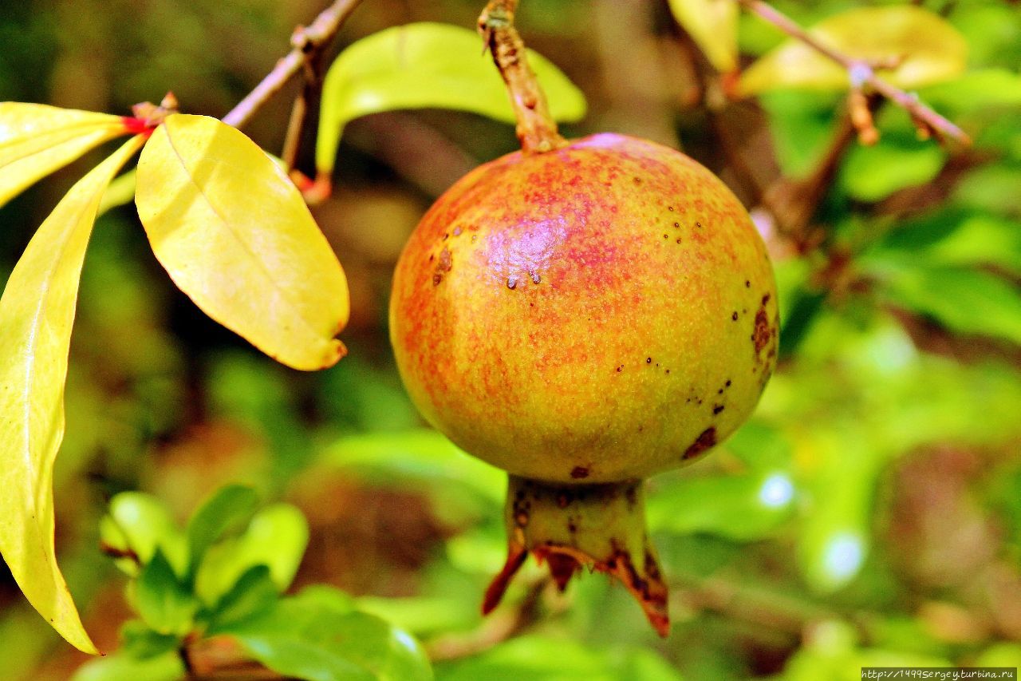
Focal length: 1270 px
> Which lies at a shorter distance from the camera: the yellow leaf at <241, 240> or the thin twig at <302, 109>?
yellow leaf
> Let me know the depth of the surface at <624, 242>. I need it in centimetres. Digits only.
20.2
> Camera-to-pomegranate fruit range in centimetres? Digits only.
20.0
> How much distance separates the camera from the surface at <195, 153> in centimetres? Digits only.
20.1
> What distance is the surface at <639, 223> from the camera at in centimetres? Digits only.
20.4
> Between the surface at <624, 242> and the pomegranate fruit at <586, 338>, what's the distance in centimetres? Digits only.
1.7
